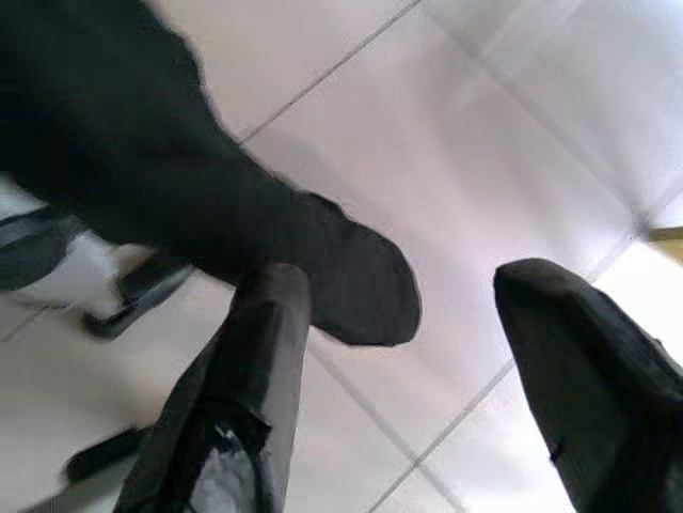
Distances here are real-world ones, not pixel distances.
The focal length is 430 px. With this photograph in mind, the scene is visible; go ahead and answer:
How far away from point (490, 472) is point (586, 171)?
0.479 meters

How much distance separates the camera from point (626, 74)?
2.432 feet

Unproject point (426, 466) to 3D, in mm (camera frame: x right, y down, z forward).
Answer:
(120, 313, 620)

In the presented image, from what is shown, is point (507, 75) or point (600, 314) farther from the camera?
point (507, 75)

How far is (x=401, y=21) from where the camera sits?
66.7cm

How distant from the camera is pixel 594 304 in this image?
73mm

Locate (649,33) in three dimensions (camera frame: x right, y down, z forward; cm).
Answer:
(55.0, -38.8, 77.3)

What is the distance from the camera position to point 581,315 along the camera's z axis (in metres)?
0.071

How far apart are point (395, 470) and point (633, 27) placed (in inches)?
33.75

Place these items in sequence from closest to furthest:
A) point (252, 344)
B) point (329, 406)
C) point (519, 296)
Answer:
point (252, 344) → point (519, 296) → point (329, 406)

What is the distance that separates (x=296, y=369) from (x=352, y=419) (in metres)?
0.582

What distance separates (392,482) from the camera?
0.618 m

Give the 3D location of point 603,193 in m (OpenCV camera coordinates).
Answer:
(0.403, -0.087, 0.664)

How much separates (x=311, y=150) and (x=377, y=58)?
177mm

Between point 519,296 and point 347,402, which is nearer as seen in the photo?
point 519,296

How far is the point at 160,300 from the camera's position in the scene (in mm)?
623

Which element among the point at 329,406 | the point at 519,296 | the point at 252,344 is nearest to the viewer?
the point at 252,344

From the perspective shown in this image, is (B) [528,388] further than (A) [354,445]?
No

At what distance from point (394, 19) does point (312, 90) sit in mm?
175

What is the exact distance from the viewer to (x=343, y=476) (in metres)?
0.617

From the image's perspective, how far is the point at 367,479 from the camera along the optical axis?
61.8 centimetres

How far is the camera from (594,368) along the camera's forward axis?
6.5 cm
